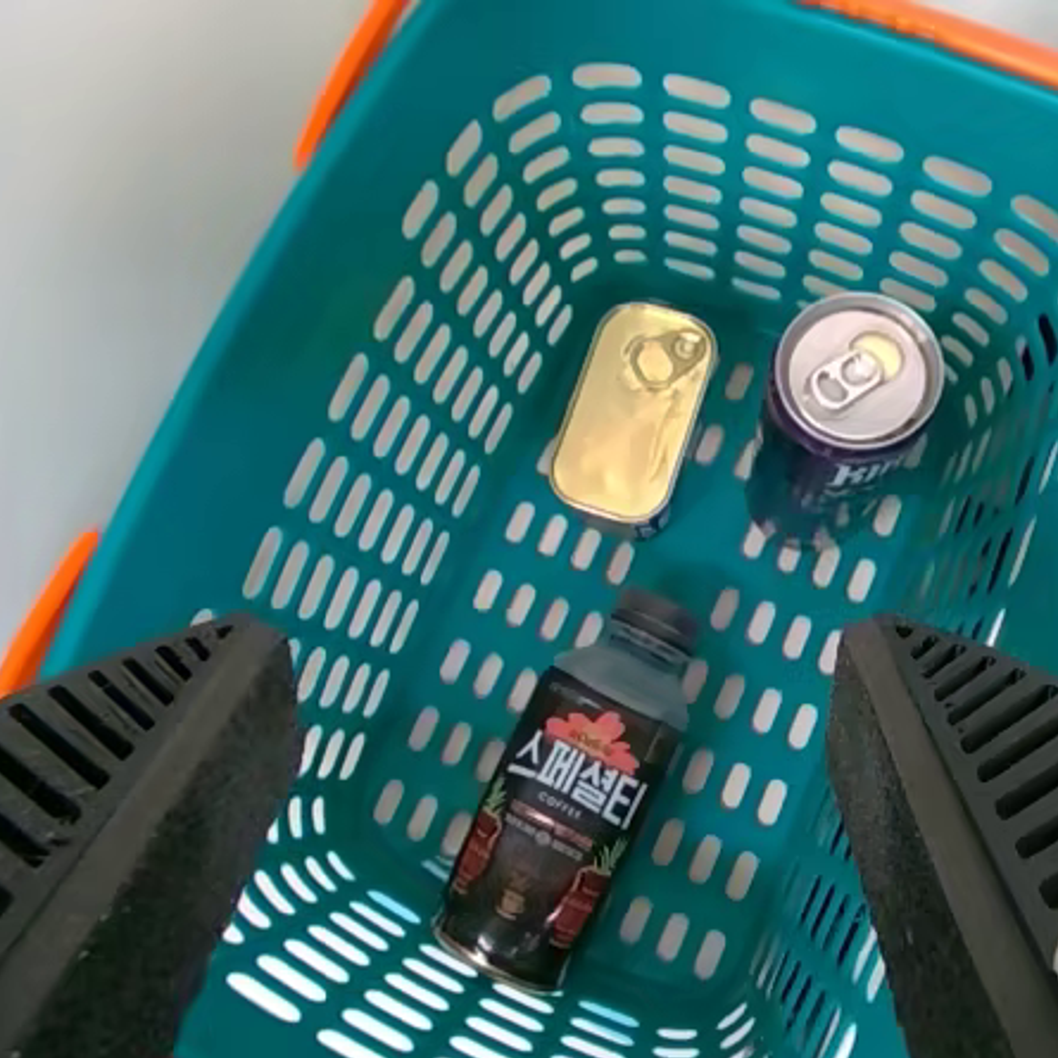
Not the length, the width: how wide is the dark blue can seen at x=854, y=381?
About 5.2 cm.

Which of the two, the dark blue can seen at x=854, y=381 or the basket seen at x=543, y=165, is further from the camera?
The basket.

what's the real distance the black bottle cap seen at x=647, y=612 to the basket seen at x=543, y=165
About 18.9 cm.

